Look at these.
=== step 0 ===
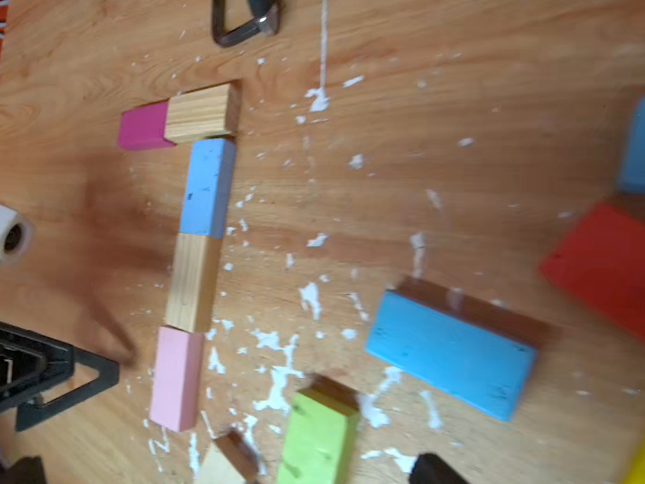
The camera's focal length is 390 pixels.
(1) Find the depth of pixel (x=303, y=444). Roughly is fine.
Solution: 20 cm from the camera.
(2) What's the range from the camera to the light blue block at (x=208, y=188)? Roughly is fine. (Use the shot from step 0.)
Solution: I'd say 25 cm.
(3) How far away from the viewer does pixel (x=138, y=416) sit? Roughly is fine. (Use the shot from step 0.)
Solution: Depth: 27 cm.
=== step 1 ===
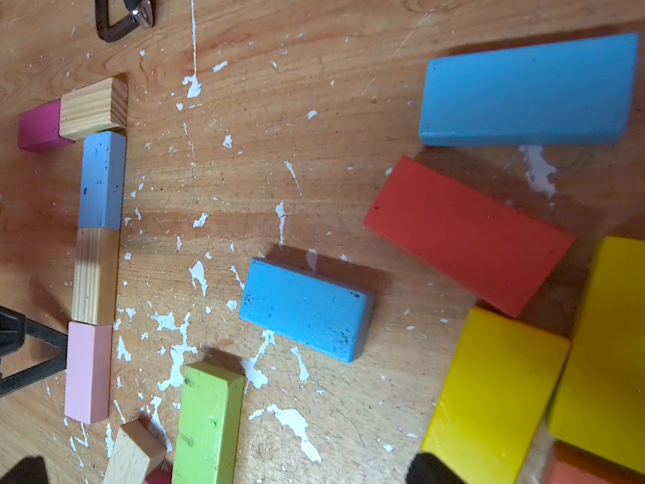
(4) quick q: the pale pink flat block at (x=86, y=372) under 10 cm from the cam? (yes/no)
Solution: no
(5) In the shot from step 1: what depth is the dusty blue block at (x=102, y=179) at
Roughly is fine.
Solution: That's 23 cm.
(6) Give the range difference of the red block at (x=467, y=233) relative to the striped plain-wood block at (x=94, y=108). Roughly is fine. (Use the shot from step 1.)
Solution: Roughly -9 cm.
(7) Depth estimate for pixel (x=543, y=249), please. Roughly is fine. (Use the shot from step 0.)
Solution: 18 cm or so.
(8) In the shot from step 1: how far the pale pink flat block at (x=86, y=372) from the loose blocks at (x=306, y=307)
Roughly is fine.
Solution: It comes to 16 cm.
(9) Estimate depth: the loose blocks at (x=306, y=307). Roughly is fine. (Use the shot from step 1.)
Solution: About 18 cm.
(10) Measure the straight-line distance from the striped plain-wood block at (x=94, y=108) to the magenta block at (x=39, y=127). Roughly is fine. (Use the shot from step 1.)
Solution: Roughly 7 cm in a straight line.
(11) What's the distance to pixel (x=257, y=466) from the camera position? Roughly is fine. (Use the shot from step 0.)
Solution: Roughly 22 cm from the viewpoint.
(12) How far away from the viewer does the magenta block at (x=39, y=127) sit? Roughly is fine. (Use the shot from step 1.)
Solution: The magenta block at (x=39, y=127) sits about 27 cm away.
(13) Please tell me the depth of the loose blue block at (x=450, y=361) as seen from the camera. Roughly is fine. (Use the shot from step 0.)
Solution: Close to 18 cm.
